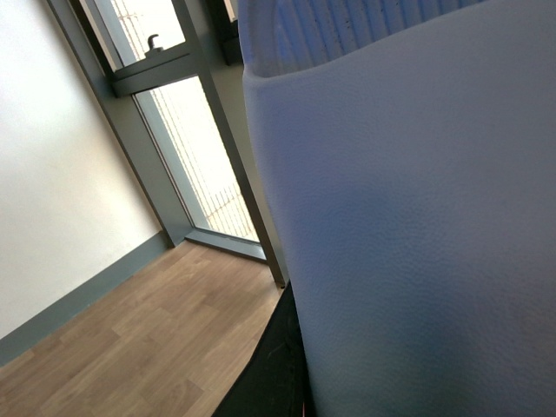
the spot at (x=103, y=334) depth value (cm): 114
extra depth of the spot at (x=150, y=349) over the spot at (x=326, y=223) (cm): 96
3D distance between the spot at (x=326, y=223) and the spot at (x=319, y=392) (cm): 3
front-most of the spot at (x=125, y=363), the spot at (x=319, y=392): spot at (x=319, y=392)
